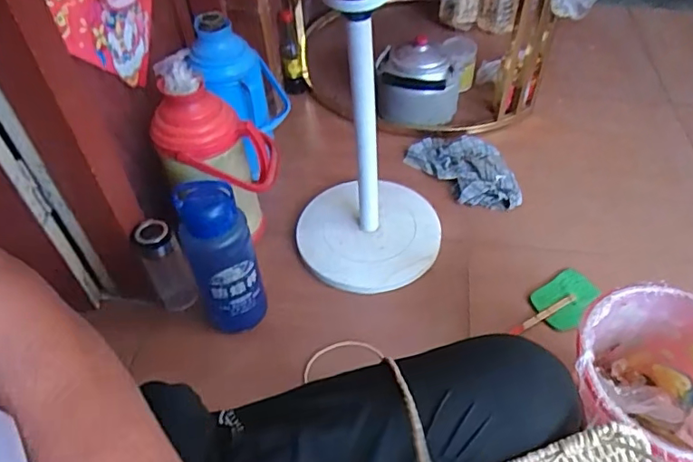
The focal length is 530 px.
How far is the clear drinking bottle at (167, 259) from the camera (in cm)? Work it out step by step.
Edge pixels: (144, 220), (186, 309)
True size across the line of sight ≈ 18.2 cm
Apparent size = √((186 − 144)² + (309 − 220)²) = 98 px
Distance from the camera = focal length × true size / apparent size = 530 × 18.2 / 98 = 98.4 cm
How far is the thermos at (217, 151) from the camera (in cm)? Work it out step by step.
Edge pixels: (180, 50), (255, 240)
True size across the line of sight ≈ 38.6 cm
Apparent size = √((255 − 180)² + (240 − 50)²) = 204 px
Distance from the camera = focal length × true size / apparent size = 530 × 38.6 / 204 = 100.3 cm
